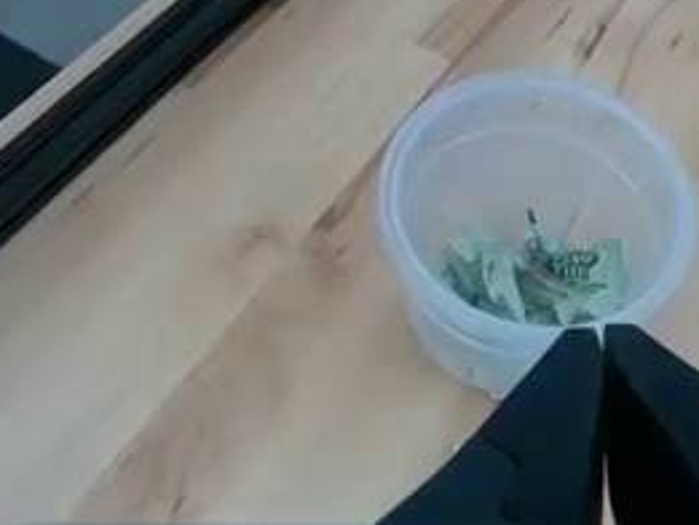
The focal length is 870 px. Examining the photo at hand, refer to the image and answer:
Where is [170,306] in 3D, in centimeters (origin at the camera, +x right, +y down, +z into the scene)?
(-6.7, 1.7, 36.0)

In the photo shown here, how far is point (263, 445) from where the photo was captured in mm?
331

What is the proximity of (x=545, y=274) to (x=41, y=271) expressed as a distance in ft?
0.65

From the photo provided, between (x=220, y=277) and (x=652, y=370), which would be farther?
(x=220, y=277)

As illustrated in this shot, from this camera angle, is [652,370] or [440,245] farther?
[440,245]

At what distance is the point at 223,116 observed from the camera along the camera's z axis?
1.329ft

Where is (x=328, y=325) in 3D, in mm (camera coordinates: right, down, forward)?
(-7, 24, 353)

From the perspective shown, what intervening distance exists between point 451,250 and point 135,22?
183mm

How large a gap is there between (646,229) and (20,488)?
23.5cm

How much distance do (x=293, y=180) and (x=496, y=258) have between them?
96mm

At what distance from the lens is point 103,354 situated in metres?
0.35

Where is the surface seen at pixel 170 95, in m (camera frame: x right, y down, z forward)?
(-0.078, -0.076, 0.411)

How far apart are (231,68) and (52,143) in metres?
0.09

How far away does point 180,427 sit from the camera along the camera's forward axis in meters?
0.34

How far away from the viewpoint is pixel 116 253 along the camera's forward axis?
372 mm

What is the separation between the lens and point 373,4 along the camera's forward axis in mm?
439

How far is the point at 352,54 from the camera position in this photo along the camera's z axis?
423 mm

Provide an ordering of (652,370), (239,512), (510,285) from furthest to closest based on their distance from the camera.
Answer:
(510,285) → (239,512) → (652,370)

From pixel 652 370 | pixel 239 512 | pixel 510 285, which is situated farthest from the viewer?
pixel 510 285

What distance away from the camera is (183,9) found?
0.42 metres

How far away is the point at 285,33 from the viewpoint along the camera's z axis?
1.406ft

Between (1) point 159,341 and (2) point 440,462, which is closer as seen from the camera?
(2) point 440,462

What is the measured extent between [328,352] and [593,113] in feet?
0.45
